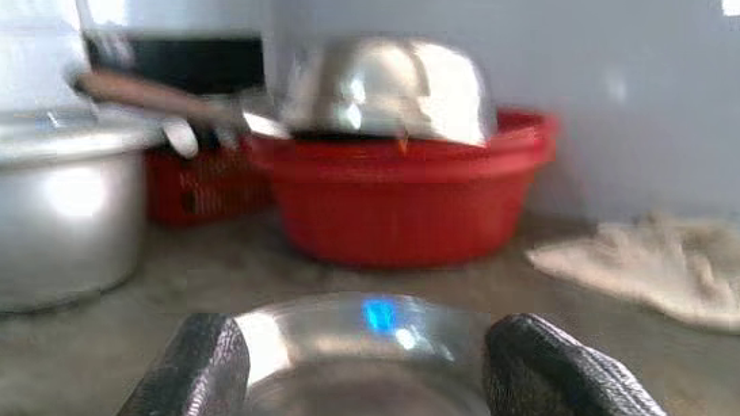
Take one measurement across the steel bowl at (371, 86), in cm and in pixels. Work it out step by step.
Actual size: about 17.0 cm
Edge pixels: (290, 80), (490, 95)
Size in the image = sqrt((490 - 290)^2 + (95 - 80)^2) = 201 px
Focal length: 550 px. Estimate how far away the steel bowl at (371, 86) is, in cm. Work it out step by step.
Distance from the camera = focal length * actual size / size in the image = 550 * 17.0 / 201 = 46.5 cm
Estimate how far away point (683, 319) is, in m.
0.359
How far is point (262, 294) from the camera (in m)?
0.424
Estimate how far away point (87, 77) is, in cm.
29.0
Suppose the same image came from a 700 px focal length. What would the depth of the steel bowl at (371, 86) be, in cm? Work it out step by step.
Distance from the camera = focal length * actual size / size in the image = 700 * 17.0 / 201 = 59.2 cm
